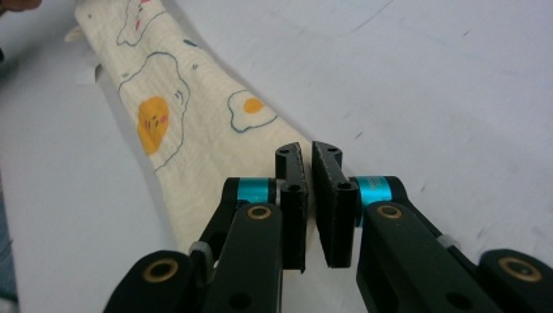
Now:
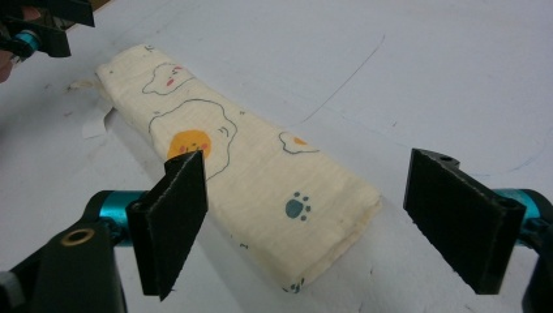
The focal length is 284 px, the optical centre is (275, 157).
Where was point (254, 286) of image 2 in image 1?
hidden
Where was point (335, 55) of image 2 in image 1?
out of view
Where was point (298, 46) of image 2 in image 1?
out of view
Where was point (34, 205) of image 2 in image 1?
[72, 116]
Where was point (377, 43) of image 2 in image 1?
out of view
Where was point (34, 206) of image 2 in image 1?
[72, 117]
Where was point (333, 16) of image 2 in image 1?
out of view
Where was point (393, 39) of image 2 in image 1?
out of view
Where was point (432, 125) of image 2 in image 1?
[516, 33]
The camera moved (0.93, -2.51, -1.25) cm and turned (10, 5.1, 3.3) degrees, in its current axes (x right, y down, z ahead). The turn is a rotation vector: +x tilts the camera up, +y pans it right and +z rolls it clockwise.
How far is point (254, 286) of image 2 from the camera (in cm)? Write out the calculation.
In image 1: hidden, so can't triangulate
Depth by eye ~ 16.0 cm
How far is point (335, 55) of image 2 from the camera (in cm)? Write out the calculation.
In image 1: out of view, so can't triangulate
Depth by eye ~ 24.9 cm
